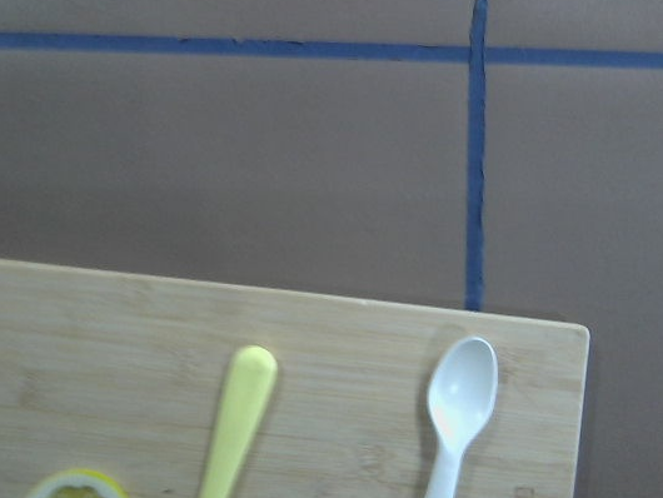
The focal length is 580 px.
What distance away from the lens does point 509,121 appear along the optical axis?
1.070 ft

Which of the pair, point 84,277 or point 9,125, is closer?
point 84,277

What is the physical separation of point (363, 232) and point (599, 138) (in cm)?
14.3

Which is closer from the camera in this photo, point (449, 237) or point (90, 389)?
point (90, 389)

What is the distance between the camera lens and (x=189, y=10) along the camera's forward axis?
328 millimetres

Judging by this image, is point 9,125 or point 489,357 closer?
point 489,357

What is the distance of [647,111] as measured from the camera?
1.076 feet

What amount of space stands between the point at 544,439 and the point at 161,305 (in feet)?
0.685

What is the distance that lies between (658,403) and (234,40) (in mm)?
308

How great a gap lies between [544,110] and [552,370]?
0.144 metres

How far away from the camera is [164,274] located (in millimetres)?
315

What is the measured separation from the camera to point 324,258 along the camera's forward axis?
31.8 cm

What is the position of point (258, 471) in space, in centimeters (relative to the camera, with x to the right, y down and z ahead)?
(-3.7, 11.3, 29.2)

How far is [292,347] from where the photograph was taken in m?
0.299

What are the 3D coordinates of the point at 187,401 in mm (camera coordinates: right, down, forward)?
(-73, 77, 295)

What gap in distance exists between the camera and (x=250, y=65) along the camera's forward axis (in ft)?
1.069

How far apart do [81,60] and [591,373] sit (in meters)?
0.328

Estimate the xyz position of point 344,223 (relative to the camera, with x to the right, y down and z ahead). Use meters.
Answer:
(0.007, -0.014, 0.320)

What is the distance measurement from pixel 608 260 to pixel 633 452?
105mm

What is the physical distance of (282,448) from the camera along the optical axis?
294 millimetres

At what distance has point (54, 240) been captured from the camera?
31.6cm
